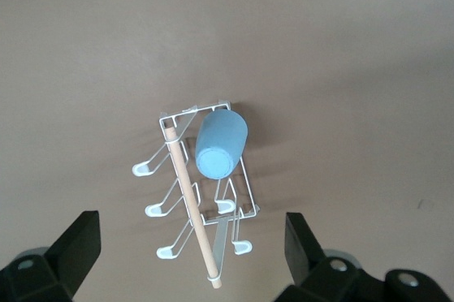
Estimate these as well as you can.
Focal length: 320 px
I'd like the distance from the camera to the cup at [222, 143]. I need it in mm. Roughly 437 millimeters from the viewpoint.
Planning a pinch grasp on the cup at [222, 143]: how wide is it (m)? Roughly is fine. Something like 0.07 meters.
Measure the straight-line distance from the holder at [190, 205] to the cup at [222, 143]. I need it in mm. Estimated: 96 millimeters.
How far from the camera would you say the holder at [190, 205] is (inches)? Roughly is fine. I'd estimate 17 inches.
